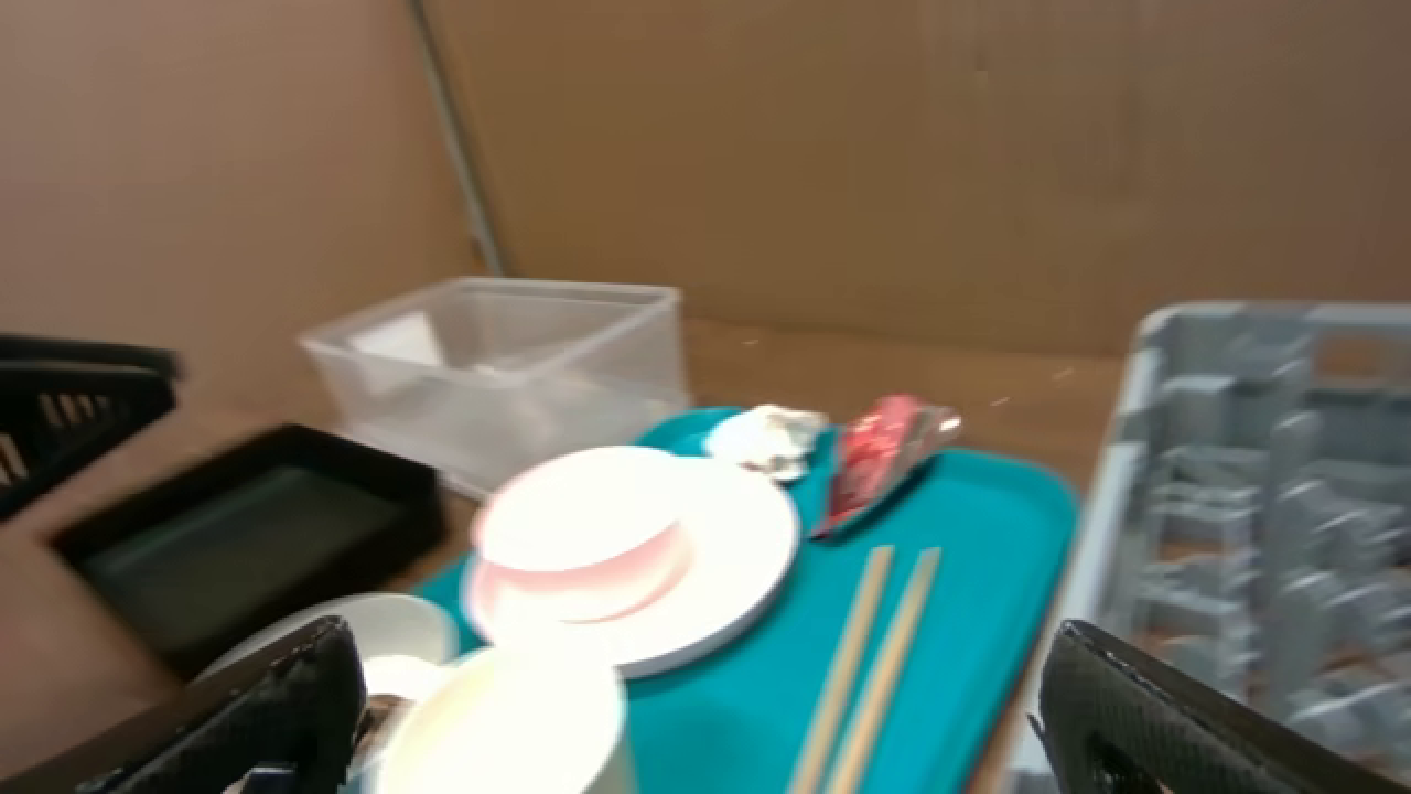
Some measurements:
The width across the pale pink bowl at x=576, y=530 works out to 10 cm.
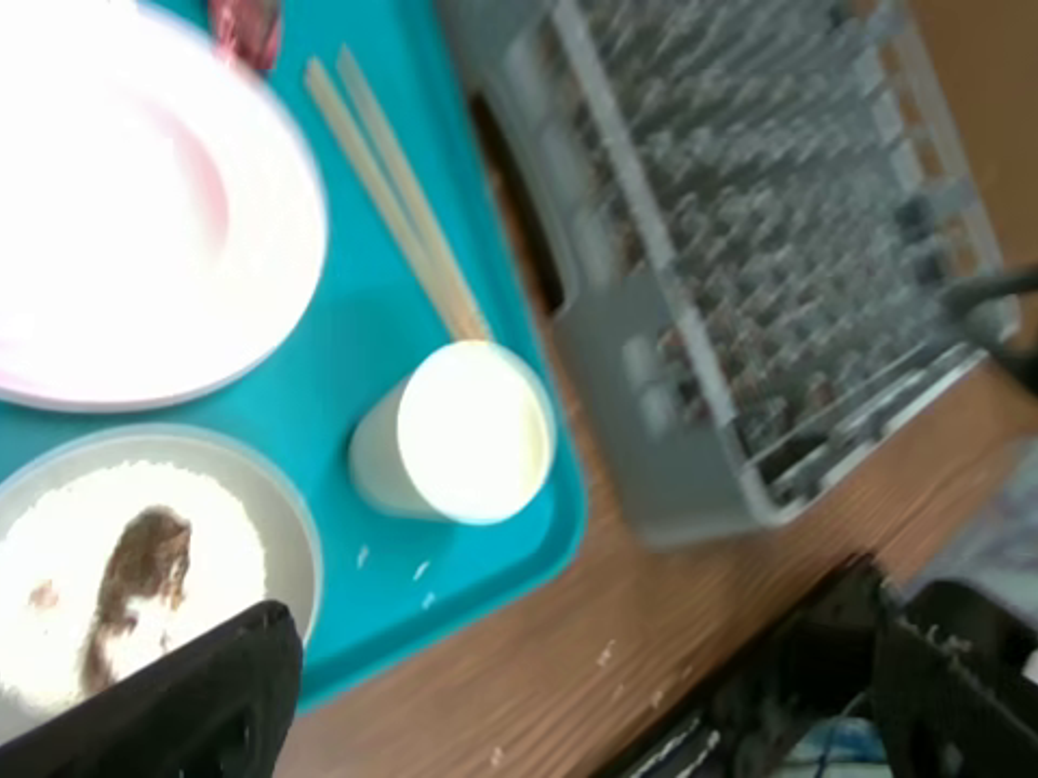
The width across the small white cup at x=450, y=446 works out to 9 cm.
